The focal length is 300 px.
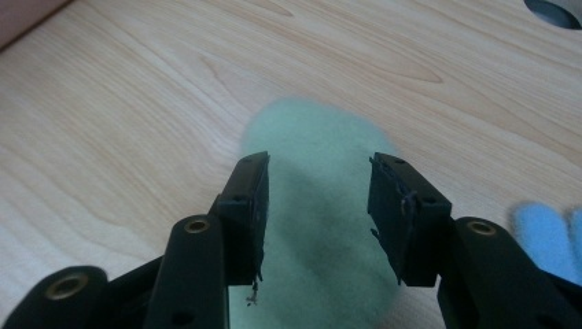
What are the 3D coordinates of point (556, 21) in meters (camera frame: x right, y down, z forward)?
(0.165, -0.089, 0.185)

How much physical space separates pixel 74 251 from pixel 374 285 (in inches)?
5.08

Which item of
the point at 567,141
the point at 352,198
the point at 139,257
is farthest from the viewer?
the point at 567,141

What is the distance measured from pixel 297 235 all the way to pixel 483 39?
0.561 feet

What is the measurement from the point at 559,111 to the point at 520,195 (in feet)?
0.19

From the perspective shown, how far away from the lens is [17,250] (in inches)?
5.10

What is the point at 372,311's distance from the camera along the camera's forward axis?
11.8cm

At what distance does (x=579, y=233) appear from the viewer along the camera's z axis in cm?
12.4

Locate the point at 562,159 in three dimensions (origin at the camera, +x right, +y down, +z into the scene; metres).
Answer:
(0.134, -0.002, 0.146)

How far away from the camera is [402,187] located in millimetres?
74

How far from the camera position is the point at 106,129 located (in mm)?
154

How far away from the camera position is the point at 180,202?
0.14 meters

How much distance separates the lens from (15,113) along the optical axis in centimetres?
15.8

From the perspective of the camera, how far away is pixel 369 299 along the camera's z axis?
0.392 feet

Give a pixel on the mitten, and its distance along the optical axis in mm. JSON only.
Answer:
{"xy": [316, 137], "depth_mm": 123}

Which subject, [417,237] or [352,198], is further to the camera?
[352,198]

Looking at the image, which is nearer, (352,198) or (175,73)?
(352,198)

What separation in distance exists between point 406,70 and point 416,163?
58 millimetres
